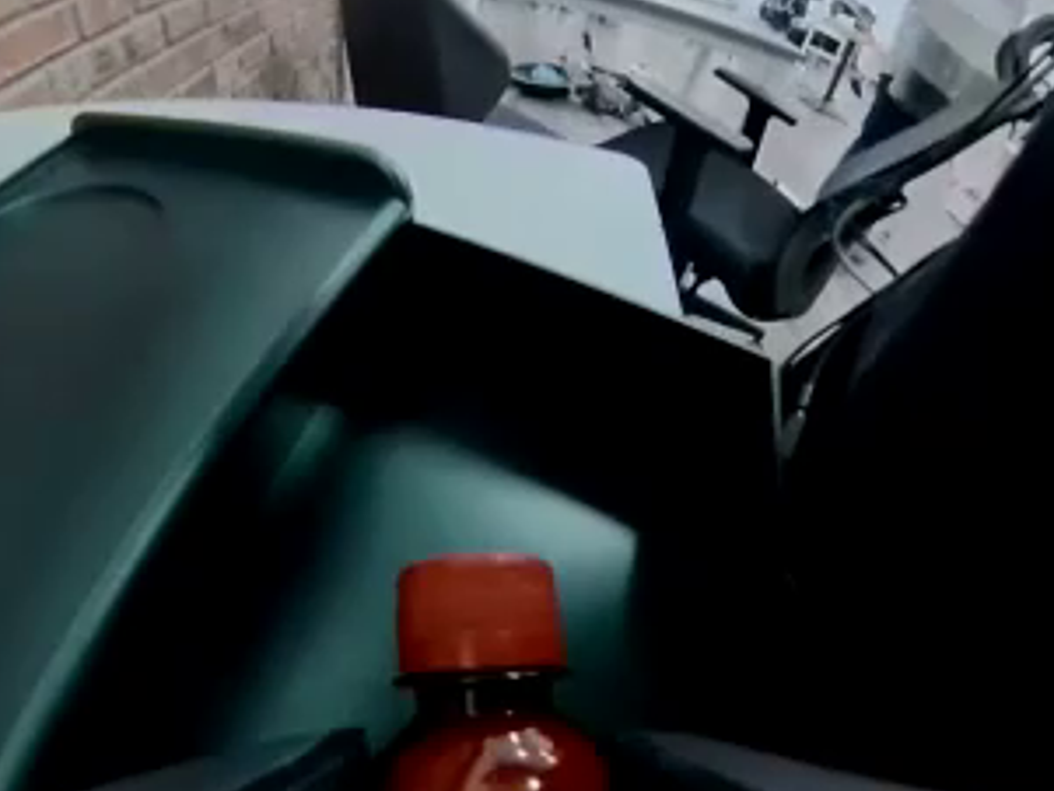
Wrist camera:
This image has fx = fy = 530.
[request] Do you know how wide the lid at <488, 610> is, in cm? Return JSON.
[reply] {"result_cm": 1.9}
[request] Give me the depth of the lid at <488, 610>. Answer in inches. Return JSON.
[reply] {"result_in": 3.3}
